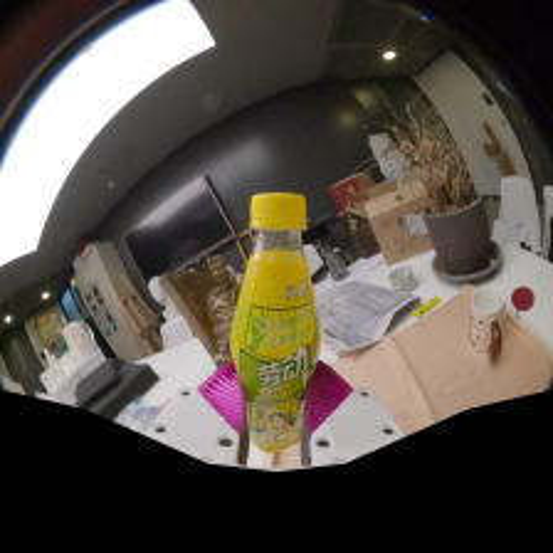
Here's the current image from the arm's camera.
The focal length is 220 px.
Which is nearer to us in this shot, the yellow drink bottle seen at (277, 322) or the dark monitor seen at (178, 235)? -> Pretty sure it's the yellow drink bottle.
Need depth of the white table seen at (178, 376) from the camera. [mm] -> The depth is 842 millimetres.
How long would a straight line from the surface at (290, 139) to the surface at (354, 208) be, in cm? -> Somewhere around 196.3 centimetres.
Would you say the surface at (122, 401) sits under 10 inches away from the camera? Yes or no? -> No
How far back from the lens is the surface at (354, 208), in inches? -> Looks like 32.6 inches.
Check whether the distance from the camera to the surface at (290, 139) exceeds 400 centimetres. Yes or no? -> No
